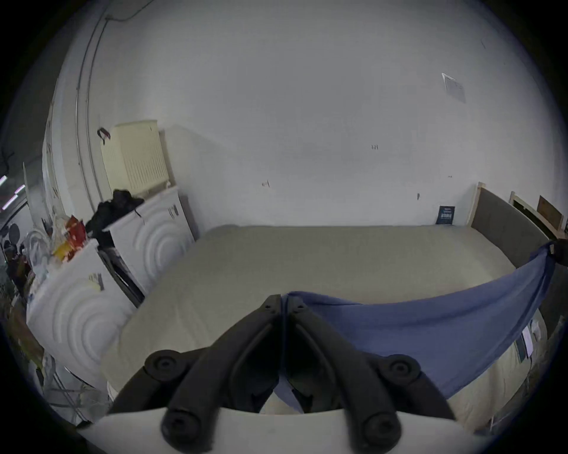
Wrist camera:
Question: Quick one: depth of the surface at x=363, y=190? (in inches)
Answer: 35.3 in.

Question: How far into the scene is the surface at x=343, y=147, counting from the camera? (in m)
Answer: 0.805 m.

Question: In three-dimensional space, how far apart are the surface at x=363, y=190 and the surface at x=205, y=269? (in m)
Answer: 0.953 m.

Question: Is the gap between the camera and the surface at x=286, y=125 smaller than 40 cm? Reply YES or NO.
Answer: NO.

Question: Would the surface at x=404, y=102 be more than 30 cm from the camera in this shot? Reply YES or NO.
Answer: YES.

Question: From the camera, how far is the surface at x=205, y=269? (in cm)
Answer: 73.2 cm.

